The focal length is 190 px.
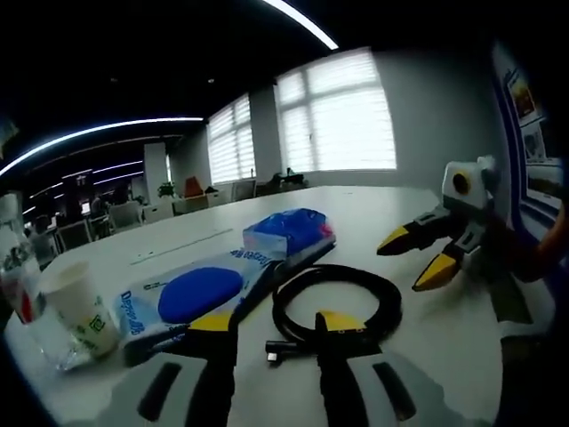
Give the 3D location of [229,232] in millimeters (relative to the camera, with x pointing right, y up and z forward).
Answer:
(-141, -19, 511)

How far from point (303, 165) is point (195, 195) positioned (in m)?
2.01

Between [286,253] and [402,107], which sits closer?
[286,253]

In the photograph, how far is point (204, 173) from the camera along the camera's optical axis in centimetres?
437.3

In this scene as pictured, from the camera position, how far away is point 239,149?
136.97 inches

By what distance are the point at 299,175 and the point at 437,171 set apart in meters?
1.79

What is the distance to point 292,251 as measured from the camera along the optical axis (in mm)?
262

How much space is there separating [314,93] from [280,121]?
73.3 cm

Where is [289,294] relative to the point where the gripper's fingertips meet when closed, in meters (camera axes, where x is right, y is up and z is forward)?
(0.013, -0.028, 0.079)

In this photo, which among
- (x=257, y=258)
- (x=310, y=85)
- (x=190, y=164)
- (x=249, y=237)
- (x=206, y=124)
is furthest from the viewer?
(x=190, y=164)

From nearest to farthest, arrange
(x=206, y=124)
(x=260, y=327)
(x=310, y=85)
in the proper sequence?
1. (x=260, y=327)
2. (x=310, y=85)
3. (x=206, y=124)

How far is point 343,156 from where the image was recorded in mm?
2202

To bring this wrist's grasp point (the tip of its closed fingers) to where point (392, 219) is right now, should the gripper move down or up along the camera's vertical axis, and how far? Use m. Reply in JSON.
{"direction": "up", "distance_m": 0.069}

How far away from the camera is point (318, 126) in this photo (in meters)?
2.31

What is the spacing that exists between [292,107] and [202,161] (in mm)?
2897

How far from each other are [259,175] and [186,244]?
2.94 meters

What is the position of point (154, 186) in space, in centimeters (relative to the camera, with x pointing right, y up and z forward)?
(-330.4, 103.1, 403.8)

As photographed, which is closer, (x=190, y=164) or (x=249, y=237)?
(x=249, y=237)

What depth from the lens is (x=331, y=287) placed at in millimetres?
213

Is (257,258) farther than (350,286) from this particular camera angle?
Yes

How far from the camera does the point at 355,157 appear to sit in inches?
82.52

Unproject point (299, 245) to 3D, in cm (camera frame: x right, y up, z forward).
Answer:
(2.7, -2.9, 27.3)

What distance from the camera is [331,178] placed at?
2368 mm

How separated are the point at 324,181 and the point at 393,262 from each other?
7.680 ft

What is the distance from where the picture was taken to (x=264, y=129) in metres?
2.90

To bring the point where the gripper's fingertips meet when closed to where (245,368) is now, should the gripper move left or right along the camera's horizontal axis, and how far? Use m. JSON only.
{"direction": "left", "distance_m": 0.024}

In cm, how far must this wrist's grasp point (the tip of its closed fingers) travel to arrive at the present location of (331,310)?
8.1
